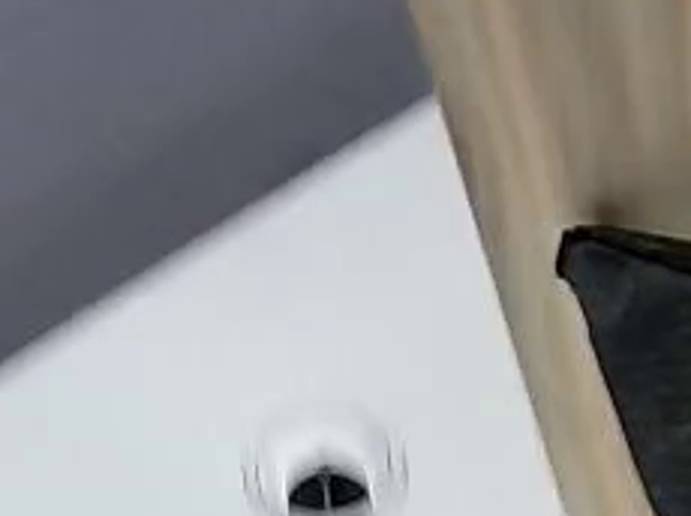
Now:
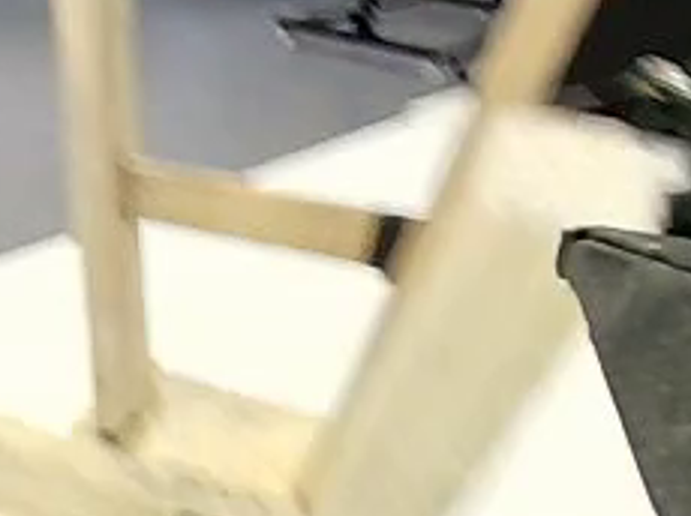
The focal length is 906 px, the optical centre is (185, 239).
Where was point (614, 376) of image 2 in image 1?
on the gripper
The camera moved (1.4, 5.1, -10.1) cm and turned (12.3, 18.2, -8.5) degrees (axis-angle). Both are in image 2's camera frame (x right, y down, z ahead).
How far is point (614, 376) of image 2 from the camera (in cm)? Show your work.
Same point in image 1: it moves with the camera, so can't triangulate
Depth: about 8.7 cm
